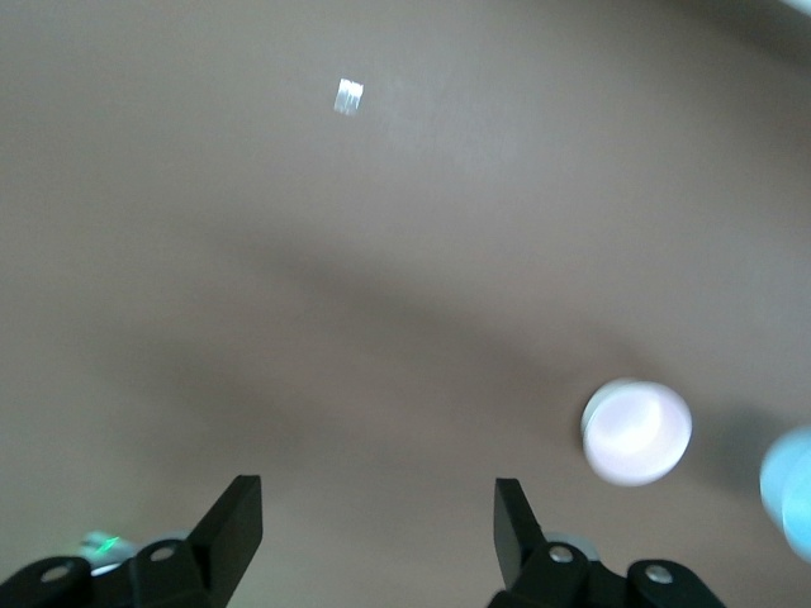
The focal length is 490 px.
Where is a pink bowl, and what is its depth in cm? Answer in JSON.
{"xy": [636, 431], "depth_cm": 60.4}
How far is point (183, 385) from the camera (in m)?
0.598
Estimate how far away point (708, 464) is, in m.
0.625
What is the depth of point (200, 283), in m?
0.566
